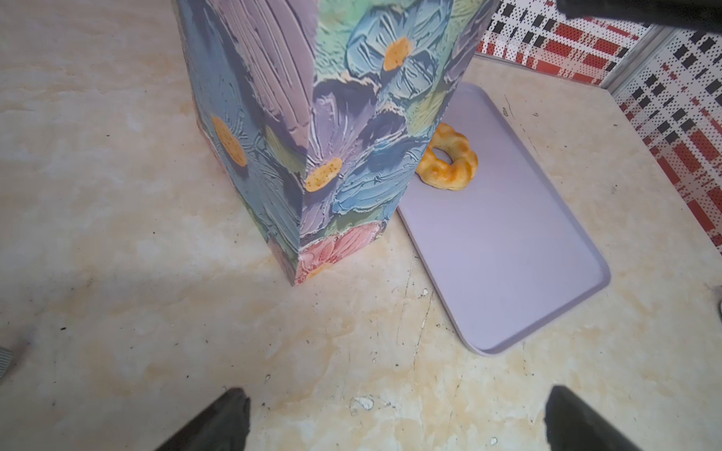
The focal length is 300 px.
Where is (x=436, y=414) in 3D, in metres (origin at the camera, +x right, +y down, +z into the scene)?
(0.070, 0.160, 0.268)

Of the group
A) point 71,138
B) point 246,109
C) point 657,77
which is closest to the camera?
point 246,109

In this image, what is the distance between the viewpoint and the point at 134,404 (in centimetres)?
23.6

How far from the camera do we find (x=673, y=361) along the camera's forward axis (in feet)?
1.14

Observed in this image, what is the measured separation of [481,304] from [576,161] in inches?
14.45

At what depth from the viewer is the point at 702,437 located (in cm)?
30.5

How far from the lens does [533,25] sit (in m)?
0.62

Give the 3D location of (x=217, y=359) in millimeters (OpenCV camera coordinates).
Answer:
(-113, 101, 260)

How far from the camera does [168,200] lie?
31.8 centimetres

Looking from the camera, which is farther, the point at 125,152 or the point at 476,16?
the point at 125,152

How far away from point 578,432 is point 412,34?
0.503 ft

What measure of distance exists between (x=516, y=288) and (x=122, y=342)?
1.243 feet

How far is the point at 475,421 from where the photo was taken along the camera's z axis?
27.1 centimetres

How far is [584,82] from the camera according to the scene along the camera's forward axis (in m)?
0.72

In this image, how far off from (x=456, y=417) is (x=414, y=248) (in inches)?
6.42

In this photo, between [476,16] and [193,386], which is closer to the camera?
[476,16]

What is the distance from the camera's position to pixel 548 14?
1.990 ft
